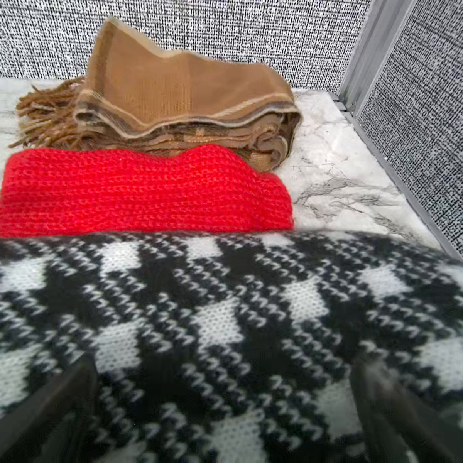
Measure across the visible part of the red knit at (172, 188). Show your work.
Physical size ≈ 21.0 cm
Endpoints: (1, 193), (284, 186)
Size in the image = √((284 − 1)² + (193 − 186)²) = 283 px
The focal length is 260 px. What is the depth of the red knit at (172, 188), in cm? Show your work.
Depth = focal length × physical size / size in the image = 260 × 21.0 / 283 = 19.3 cm
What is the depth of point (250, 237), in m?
0.140
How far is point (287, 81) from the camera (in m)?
0.421
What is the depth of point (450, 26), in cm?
29.6
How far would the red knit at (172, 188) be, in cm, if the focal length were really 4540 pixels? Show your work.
Depth = focal length × physical size / size in the image = 4540 × 21.0 / 283 = 336.9 cm
